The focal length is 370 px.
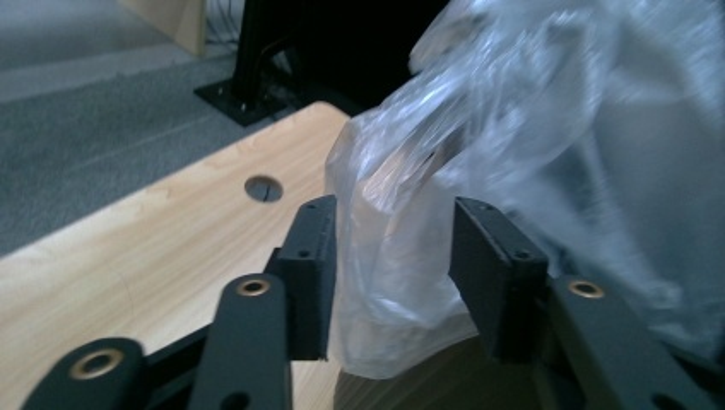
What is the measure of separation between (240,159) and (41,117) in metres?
1.228

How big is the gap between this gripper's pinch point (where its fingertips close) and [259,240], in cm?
33.3

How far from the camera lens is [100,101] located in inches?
55.11

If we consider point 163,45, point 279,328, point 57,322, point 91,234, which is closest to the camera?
point 279,328

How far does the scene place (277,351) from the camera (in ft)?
0.175

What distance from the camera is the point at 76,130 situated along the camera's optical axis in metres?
1.267

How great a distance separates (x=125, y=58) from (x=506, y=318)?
6.582 ft

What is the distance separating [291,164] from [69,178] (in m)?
1.005

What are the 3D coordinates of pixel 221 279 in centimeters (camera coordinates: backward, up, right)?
(-37.2, -7.5, -14.2)

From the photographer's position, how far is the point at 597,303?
6.4cm

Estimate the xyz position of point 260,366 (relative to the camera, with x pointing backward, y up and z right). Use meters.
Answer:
(-0.051, -0.022, -0.014)

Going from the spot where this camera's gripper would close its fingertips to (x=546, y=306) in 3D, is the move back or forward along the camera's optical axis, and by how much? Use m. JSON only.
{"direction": "back", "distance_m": 0.042}

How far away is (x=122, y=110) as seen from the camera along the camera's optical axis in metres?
1.407

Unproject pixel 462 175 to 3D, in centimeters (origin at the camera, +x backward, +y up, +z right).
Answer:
(-11.5, 0.9, 3.1)

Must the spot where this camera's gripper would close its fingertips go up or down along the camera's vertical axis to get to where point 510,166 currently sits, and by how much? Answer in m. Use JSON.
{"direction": "up", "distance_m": 0.020}

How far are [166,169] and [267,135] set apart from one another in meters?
0.905

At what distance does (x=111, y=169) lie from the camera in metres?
1.206

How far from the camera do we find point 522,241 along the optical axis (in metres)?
0.078

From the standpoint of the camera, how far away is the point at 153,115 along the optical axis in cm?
144.3

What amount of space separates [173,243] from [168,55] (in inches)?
68.15

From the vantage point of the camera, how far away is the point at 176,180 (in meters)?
0.440

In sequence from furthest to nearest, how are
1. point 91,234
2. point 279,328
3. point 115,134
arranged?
1. point 115,134
2. point 91,234
3. point 279,328

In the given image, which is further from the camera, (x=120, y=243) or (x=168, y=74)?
(x=168, y=74)

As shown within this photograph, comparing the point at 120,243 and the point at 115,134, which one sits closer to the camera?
the point at 120,243

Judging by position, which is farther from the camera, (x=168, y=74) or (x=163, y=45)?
(x=163, y=45)

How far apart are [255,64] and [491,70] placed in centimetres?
161.6

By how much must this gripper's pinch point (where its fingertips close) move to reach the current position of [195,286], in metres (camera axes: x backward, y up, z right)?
(-0.245, -0.071, -0.171)
